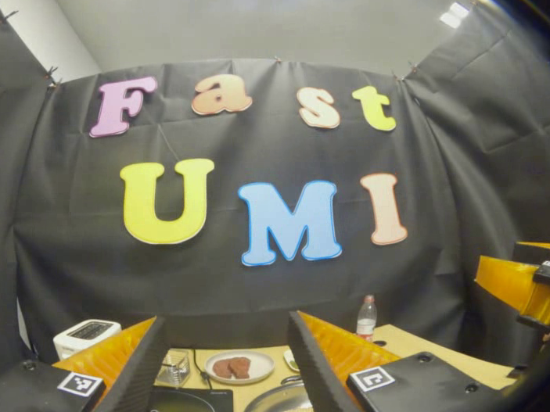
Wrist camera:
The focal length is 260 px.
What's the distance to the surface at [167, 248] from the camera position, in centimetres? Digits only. 79.7
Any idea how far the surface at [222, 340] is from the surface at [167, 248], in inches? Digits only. 17.1
